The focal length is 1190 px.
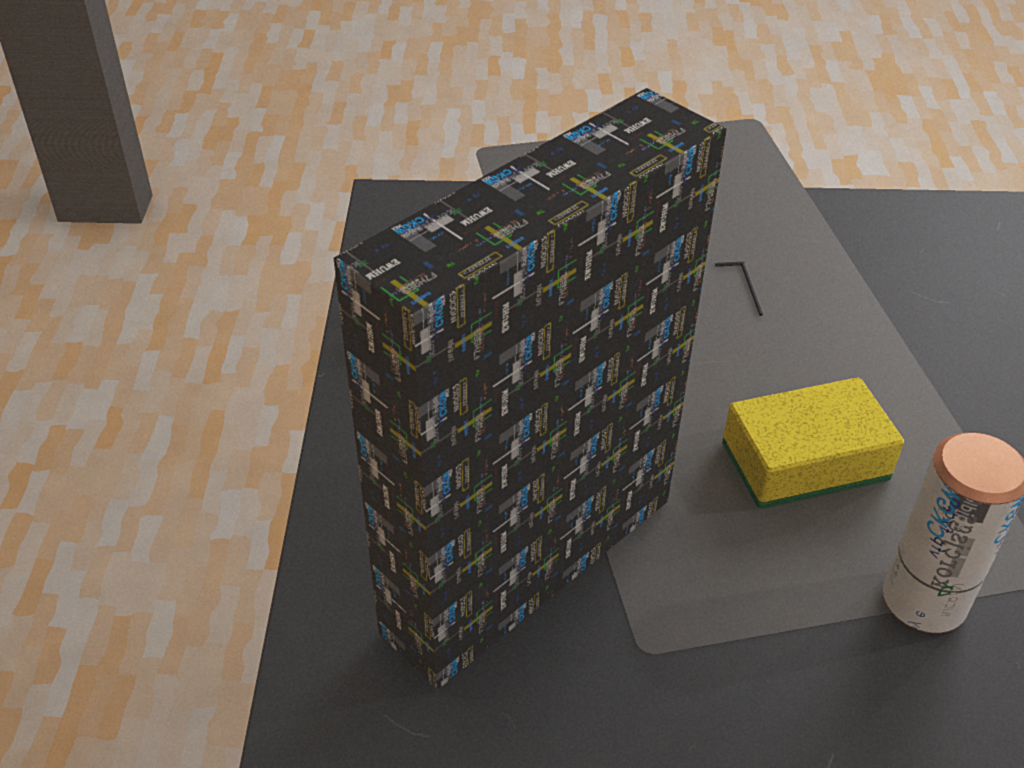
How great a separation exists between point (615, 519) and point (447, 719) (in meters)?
0.167

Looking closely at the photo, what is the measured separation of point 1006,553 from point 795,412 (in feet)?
0.541

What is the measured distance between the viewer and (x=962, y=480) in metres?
0.660

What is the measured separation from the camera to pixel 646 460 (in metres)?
0.758

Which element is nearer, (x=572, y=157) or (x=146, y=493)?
(x=572, y=157)

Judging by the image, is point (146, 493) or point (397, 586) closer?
point (397, 586)

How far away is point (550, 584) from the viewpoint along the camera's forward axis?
75.2 centimetres

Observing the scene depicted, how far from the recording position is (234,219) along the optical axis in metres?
2.213

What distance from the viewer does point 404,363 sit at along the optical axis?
1.749ft

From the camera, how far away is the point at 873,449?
80.4 centimetres

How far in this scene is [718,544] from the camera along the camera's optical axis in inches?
31.30

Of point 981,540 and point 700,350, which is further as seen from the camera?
point 700,350

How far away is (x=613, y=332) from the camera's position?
25.13 inches

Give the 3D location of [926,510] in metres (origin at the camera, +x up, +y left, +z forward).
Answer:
(-0.073, -0.239, 0.688)

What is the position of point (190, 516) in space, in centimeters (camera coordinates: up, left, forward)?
(-19.0, 46.1, 171.1)

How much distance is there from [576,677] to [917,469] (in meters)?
0.300

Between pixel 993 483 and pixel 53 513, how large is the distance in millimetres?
1408
